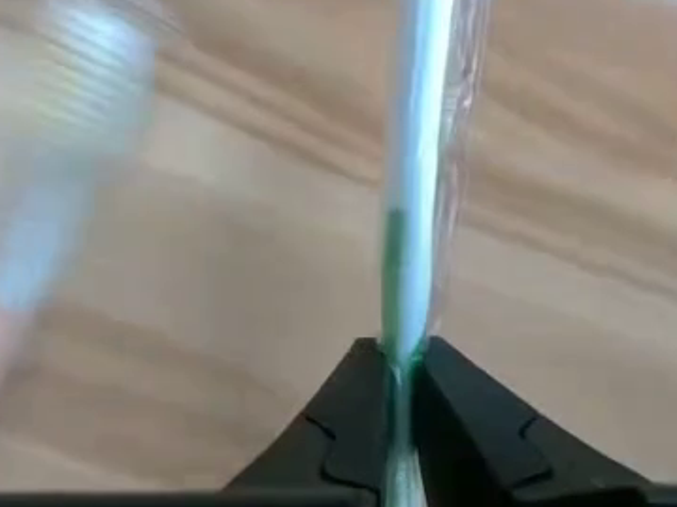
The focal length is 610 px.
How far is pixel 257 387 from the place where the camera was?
5.94 inches

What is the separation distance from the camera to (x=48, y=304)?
14.3cm

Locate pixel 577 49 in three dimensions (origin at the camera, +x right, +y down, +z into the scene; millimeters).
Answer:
(58, -49, 146)

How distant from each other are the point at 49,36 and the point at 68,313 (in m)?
0.063

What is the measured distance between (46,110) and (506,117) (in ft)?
0.351

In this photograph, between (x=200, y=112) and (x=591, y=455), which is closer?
(x=591, y=455)

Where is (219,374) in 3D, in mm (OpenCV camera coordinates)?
(-29, 30, 150)

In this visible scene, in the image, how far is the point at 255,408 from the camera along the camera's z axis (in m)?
0.152

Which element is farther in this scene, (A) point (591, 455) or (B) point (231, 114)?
(B) point (231, 114)

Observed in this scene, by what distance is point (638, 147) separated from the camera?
15.1 cm

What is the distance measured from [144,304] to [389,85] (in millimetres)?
78

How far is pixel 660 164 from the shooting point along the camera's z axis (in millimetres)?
152

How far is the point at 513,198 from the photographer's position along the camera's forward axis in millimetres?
150

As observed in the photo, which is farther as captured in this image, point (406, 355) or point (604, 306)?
point (604, 306)

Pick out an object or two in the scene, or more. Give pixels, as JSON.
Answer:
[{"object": "wrapped green-and-white toothbrush", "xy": [421, 140]}]

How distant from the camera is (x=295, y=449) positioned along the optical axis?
0.214 ft

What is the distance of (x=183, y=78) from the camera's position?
0.455 feet

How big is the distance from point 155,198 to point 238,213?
1.9cm
